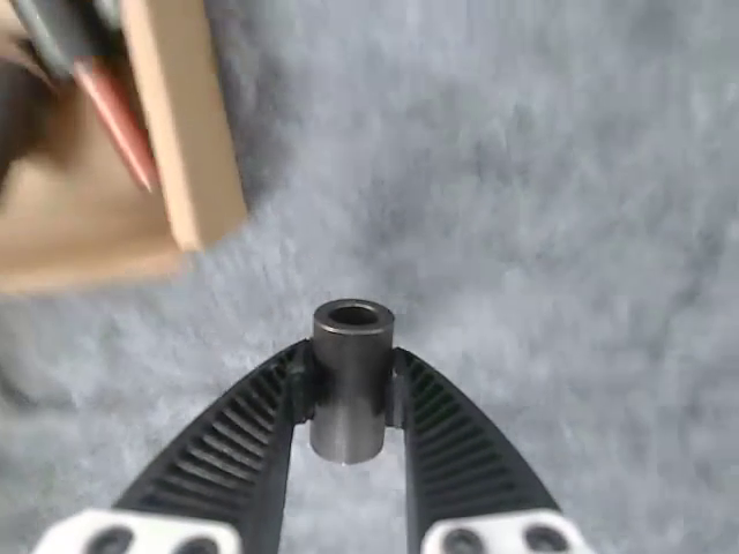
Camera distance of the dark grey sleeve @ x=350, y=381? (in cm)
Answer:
10.9
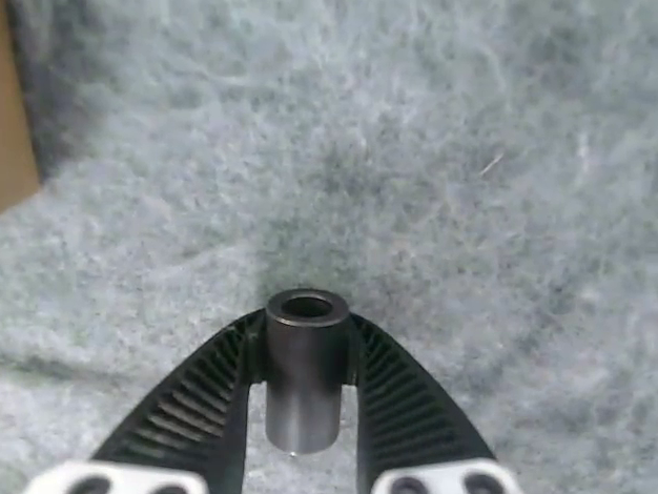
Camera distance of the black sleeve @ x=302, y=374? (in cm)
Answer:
10.6
